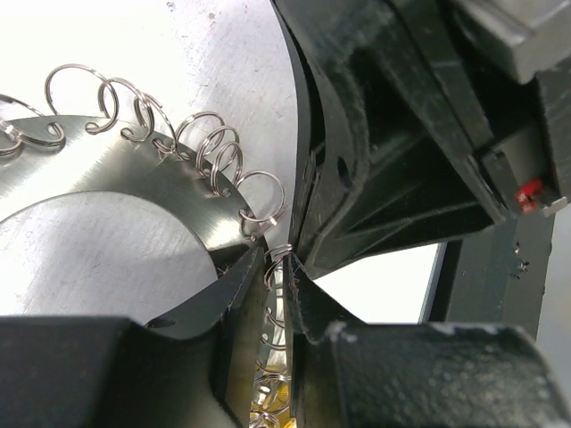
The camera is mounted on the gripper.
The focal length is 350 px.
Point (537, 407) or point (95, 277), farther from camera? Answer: point (95, 277)
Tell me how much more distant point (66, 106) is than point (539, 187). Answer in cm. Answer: 3 centimeters
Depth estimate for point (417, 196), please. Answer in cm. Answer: 11 centimeters
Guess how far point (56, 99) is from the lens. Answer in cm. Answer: 12 centimeters
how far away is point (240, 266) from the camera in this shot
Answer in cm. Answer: 12 centimeters
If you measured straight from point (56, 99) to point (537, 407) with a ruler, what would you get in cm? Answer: 15 centimeters
